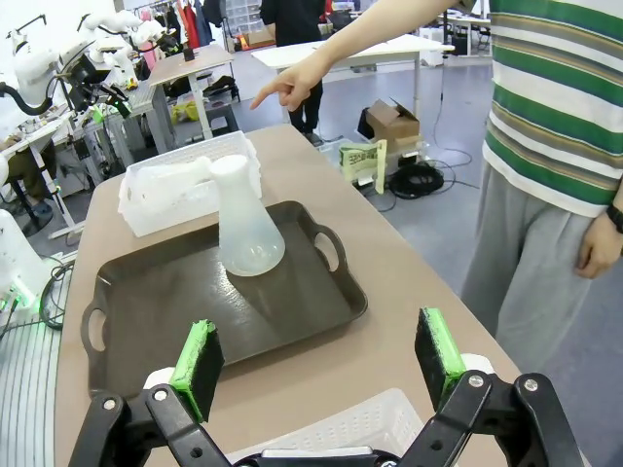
Not the pixel distance, the real one: how far is the spot at (433,65) from the upright flask located at (242,239)? Round it.
5.1m
is the camera less than 1.1m away from the upright flask located at (242,239)
yep
Let me know the depth of the spot at (169,98). Round it.
4.2m
